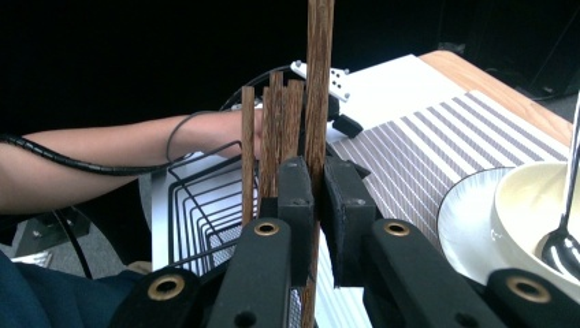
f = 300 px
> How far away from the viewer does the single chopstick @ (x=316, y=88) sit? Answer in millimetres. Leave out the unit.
90
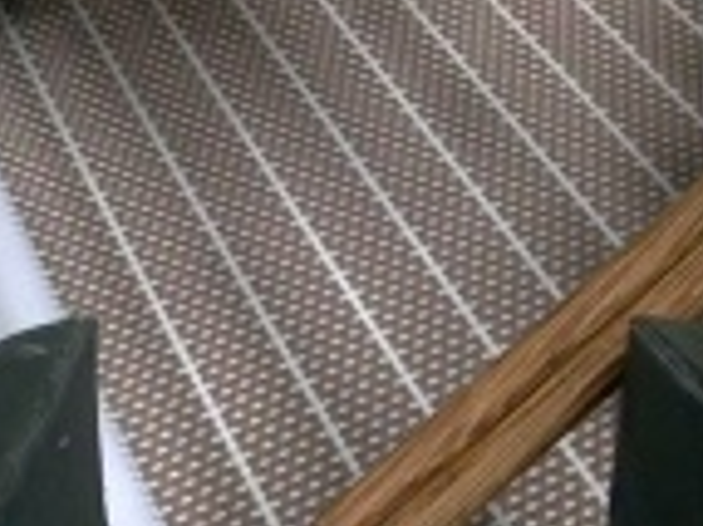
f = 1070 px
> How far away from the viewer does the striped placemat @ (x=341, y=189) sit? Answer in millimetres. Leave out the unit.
166
